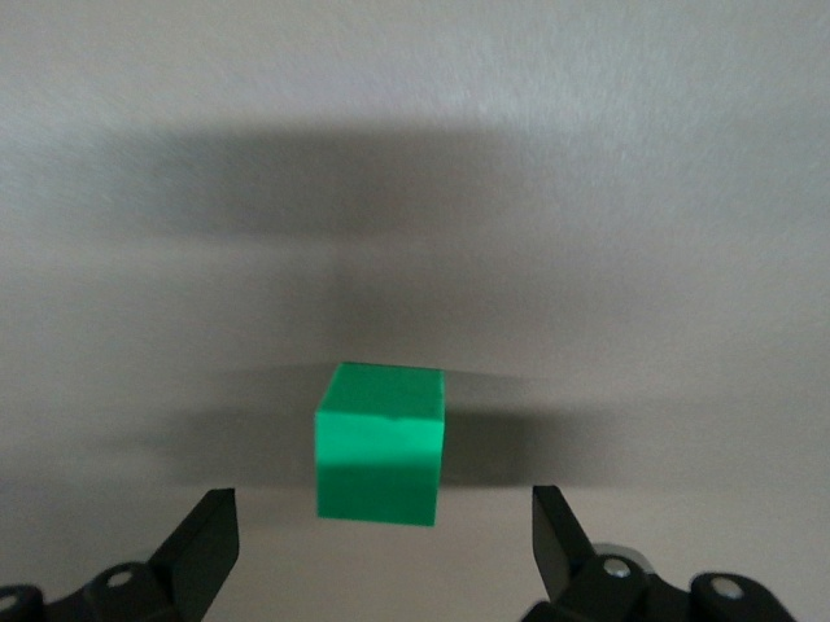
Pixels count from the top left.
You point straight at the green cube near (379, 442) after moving 0 inches to the left and 1 inch up.
